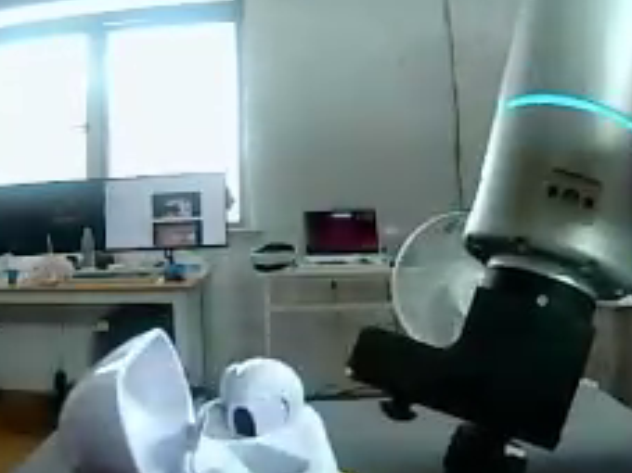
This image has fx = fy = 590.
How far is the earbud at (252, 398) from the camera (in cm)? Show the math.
True size ≈ 1.6 cm
Edges: (225, 407), (299, 383)
Apparent size = √((299 − 225)² + (407 − 383)²) = 78 px
Distance = focal length × true size / apparent size = 590 × 1.6 / 78 = 12.1 cm
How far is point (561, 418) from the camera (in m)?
0.238
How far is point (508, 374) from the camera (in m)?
0.249
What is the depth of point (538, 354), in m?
0.245
